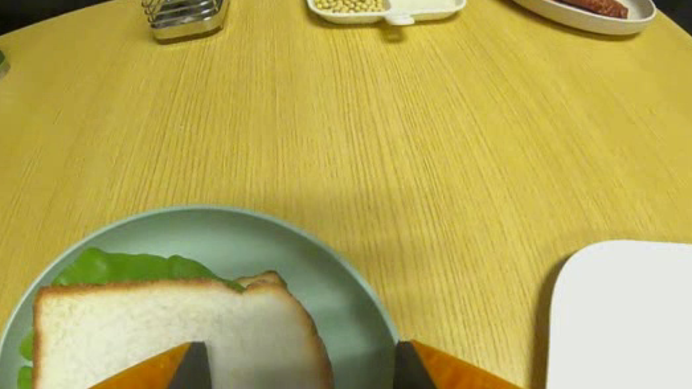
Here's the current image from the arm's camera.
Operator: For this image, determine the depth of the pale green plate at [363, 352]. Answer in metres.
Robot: About 0.187 metres
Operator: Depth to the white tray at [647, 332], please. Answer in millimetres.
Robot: About 184 millimetres
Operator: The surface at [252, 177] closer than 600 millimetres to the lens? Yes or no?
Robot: Yes
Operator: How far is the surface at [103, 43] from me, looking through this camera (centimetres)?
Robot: About 40.5 centimetres
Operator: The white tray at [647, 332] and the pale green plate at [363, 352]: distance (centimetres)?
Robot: About 15.9 centimetres
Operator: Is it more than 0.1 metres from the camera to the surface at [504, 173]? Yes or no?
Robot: Yes
